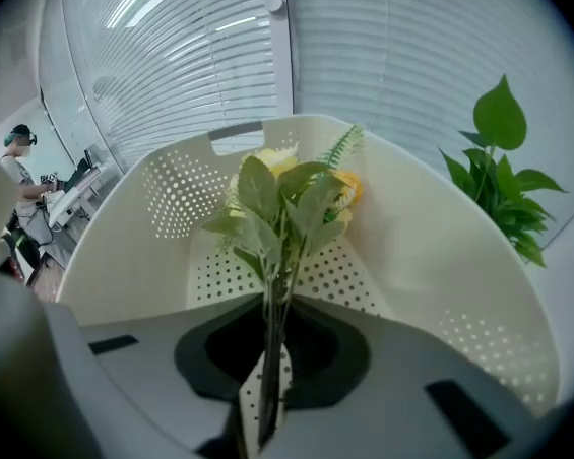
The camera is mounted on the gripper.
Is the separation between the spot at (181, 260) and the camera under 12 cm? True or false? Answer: false
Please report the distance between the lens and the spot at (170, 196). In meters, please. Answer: 0.184 m
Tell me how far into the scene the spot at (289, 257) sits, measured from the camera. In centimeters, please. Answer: 10.6 cm
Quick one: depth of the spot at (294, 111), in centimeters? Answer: 24.9 cm
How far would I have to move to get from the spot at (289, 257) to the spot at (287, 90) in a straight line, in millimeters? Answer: 292 mm
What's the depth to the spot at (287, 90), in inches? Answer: 8.6 in
